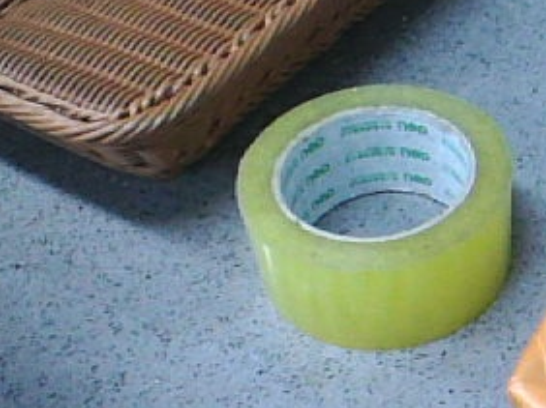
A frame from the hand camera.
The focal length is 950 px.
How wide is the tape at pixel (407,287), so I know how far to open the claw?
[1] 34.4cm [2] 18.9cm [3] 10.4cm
3
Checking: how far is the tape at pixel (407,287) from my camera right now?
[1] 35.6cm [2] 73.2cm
1
